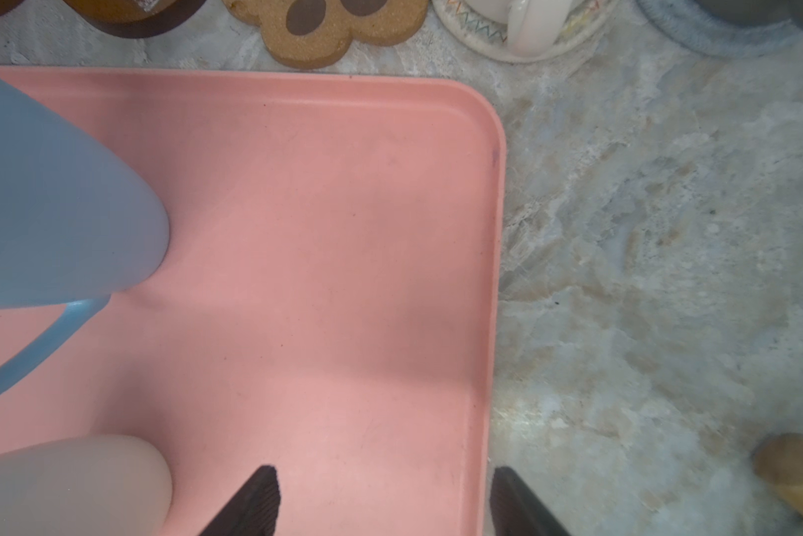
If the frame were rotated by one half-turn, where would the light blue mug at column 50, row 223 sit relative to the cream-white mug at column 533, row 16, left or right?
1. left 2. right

2

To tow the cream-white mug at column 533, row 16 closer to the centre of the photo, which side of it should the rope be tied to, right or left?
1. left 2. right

1

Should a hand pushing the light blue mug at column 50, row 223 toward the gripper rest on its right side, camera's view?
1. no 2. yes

1

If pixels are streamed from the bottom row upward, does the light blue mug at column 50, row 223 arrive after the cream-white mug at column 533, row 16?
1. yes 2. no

2

